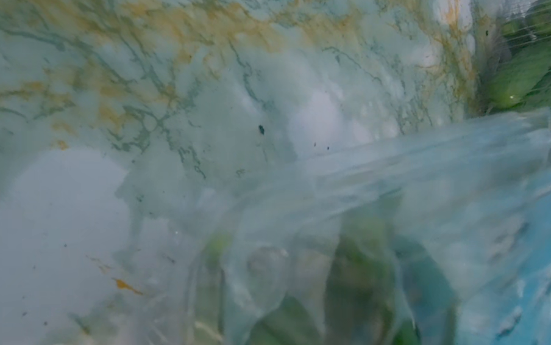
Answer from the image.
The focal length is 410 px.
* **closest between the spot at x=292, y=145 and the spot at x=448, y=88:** the spot at x=292, y=145
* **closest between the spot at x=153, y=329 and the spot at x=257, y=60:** the spot at x=153, y=329
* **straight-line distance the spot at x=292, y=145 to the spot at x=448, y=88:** 5.7 inches
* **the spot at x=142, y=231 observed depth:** 4.8 inches
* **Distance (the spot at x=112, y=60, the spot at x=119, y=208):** 1.6 inches
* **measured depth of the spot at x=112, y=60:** 4.5 inches
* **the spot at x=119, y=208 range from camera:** 4.5 inches
